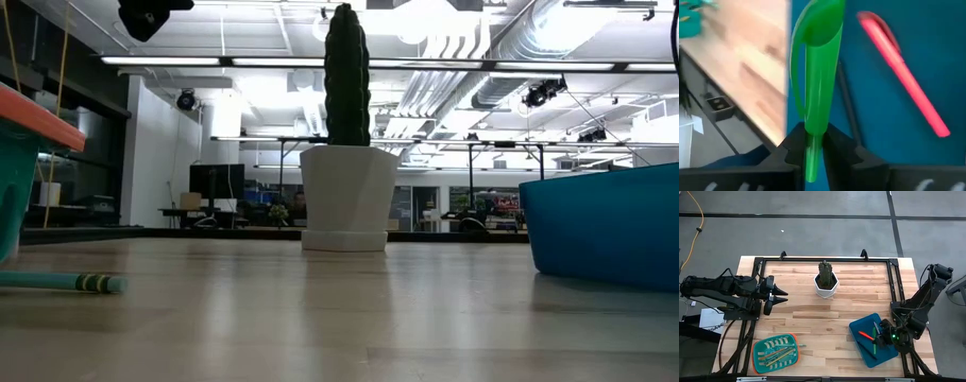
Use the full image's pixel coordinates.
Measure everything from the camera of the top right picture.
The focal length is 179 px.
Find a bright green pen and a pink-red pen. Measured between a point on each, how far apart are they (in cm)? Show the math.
Bright green pen: pixel (818, 65), depth: about 7.4 cm
Pink-red pen: pixel (902, 71), depth: about 17.6 cm
Gap across the image: about 9.6 cm
Depth gap = 17.6 - 7.4 = 10.2 cm
Straight-line distance = sqrt(gap across the image^2 + depth gap^2) = sqrt(9.6^2 + 10.2^2) = 14.0 cm
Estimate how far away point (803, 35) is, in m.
0.07
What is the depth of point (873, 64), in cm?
19.9
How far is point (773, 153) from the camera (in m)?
0.07
